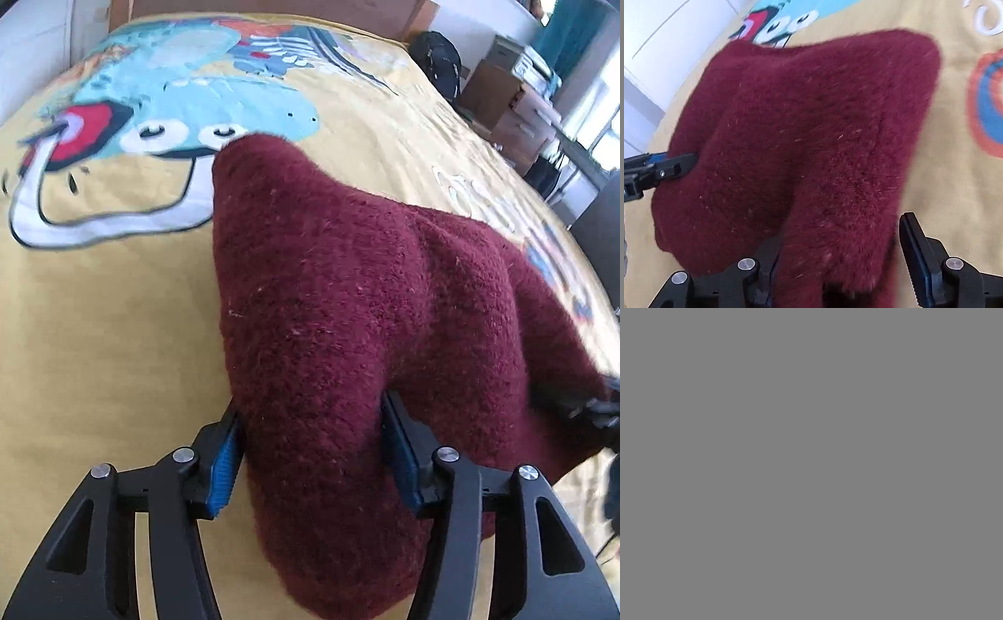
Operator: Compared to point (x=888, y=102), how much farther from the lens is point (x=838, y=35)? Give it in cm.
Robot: Approximately 18.4 cm
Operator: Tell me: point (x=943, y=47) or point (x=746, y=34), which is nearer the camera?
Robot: Point (x=943, y=47)
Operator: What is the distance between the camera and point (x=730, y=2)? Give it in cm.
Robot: Approximately 115.6 cm
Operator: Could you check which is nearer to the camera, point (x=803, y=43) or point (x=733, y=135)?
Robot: Point (x=733, y=135)
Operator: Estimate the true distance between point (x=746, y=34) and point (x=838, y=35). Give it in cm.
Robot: Approximately 33.3 cm
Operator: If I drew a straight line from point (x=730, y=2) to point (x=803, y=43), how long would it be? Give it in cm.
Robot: Approximately 120.4 cm
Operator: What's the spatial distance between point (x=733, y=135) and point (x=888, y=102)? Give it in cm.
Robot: Approximately 10.9 cm
